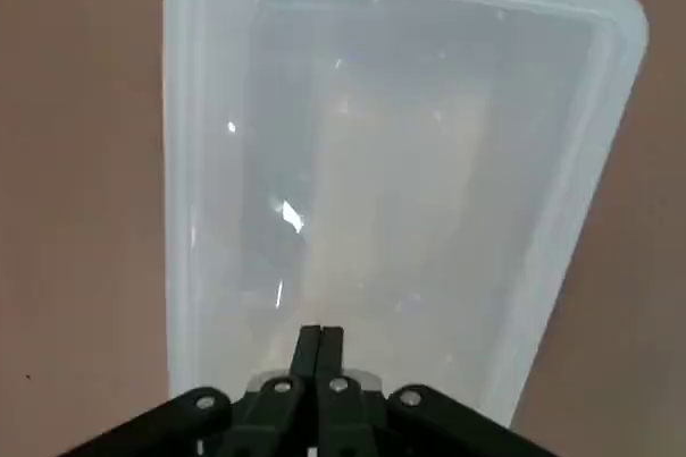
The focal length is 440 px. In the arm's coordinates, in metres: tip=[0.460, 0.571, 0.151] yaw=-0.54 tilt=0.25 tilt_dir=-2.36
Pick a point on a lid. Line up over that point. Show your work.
Lid: at (382, 167)
Going straight down, the gripper lands at: (348, 208)
Gap right in the image ~ 0.020 m
Gap up in the image ~ 0.026 m
Image right, in the arm's axes = (cos(yaw), sin(yaw)) = (cos(-0.54), sin(-0.54)) = (0.858, -0.514)
Image up, in the arm's axes = (-sin(yaw), cos(yaw)) = (0.514, 0.858)
Move = gap right * image right + gap up * image up = 0.020 * (0.858, -0.514) + 0.026 * (0.514, 0.858) = (0.031, 0.012) m
Target = tip + move = (0.460, 0.571) + (0.031, 0.012) = (0.491, 0.583) m
Distance to move = sqrt(0.031**2 + 0.012**2) = 0.033 m
Lined up before moving (within 0.02 m)? 0.033 >= 0.02, so no
